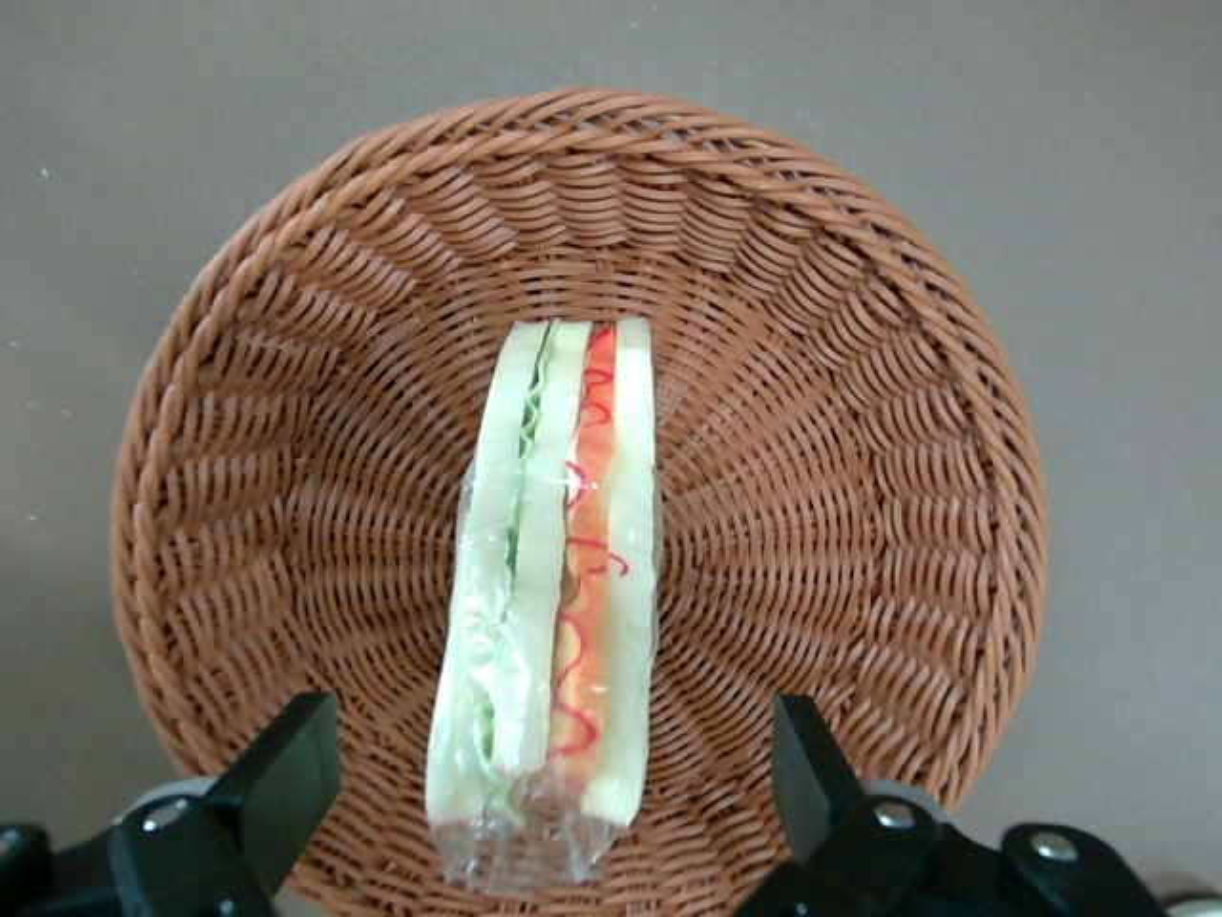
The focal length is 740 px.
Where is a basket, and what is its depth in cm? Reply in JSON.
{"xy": [850, 472], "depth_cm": 26.8}
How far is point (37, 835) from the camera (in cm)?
10.5
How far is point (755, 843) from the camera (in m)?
0.269
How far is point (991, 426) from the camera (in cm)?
22.1
